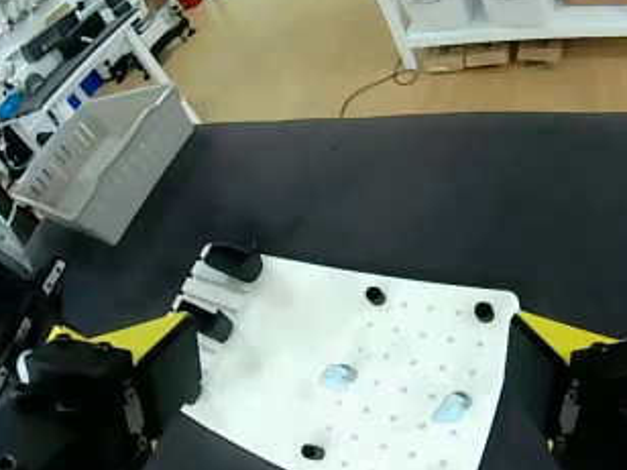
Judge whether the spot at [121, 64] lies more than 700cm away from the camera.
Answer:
no
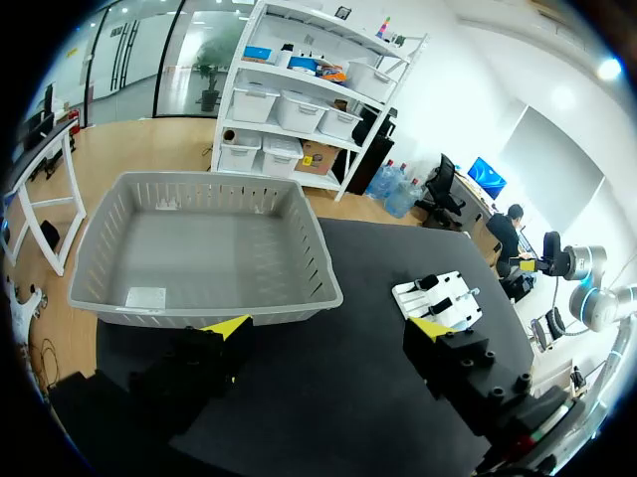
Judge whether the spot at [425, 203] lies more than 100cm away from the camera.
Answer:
yes
